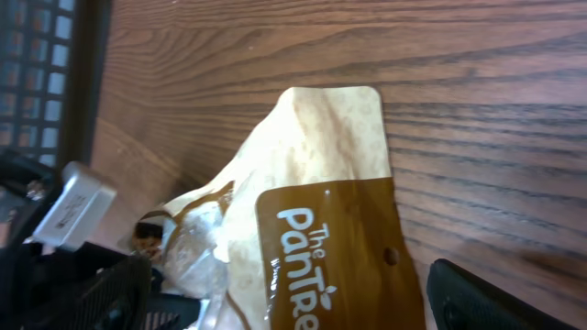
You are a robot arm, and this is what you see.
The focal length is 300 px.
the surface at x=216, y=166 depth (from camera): 23.1 cm.
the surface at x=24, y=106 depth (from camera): 36.5 cm.
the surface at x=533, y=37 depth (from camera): 10.9 cm.
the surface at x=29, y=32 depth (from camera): 35.7 cm.
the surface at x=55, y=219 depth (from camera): 15.6 cm.
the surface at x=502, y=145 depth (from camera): 11.3 cm.
